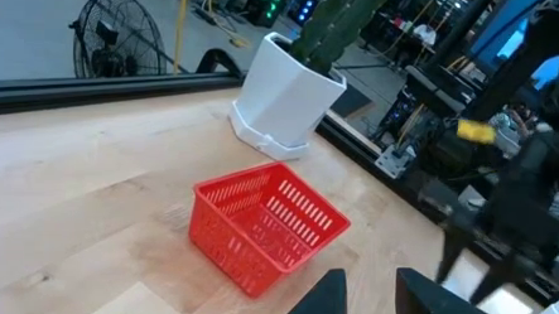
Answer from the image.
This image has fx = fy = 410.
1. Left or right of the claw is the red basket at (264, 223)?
left
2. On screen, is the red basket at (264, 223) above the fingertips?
yes
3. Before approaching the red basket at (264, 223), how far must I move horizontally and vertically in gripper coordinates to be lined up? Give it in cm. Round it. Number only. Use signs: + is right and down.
-9, 12
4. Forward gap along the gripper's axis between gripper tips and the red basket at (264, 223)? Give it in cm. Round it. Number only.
34
